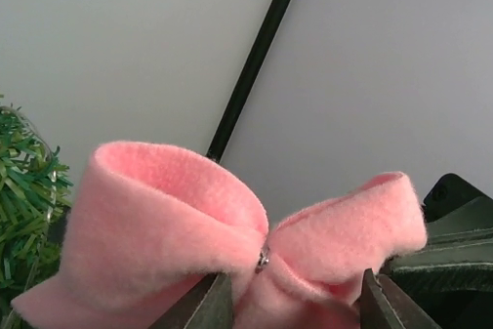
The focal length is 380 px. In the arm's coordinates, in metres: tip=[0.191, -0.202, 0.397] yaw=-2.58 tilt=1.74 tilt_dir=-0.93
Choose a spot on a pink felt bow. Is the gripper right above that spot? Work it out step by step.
Pink felt bow: pixel (162, 218)
Where the gripper would land: (297, 293)
Gap right in the image ≈ -0.037 m
Gap up in the image ≈ -0.006 m (as if seen from straight overhead; perspective puts the point's pixel above the landing spot)
Image right, in the arm's axes = (cos(yaw), sin(yaw)) = (cos(-2.58), sin(-2.58)) = (-0.846, -0.533)
Image up, in the arm's axes = (-sin(yaw), cos(yaw)) = (0.533, -0.846)
Move = gap right * image right + gap up * image up = -0.037 * (-0.846, -0.533) + (-0.006) * (0.533, -0.846) = (0.028, 0.025) m
Target = tip + move = (0.191, -0.202) + (0.028, 0.025) = (0.219, -0.177) m
Distance to move = sqrt(0.028^2 + 0.025^2) = 0.038 m
Lined up (within 0.02 m)? 0.038 >= 0.02, so no
